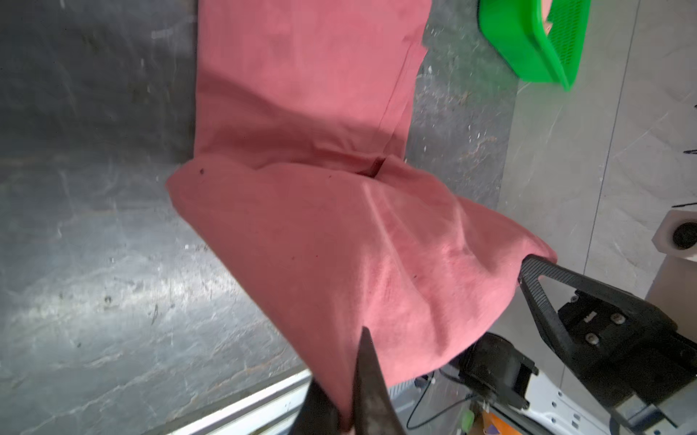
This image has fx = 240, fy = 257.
Prompt: How far away from the viewer does pixel (x=268, y=108) sit?
Response: Maybe 198 millimeters.

Prompt: Looking at this photo, would you say pixel (x=636, y=46) is nearer to the camera than pixel (x=63, y=199)?
Response: no

Prompt: What's the distance to pixel (x=191, y=414) from the camera position?
Response: Depth: 205 millimeters.

Prompt: How far is pixel (x=64, y=102) from where the picture was taken?
Response: Looks like 136 millimeters.

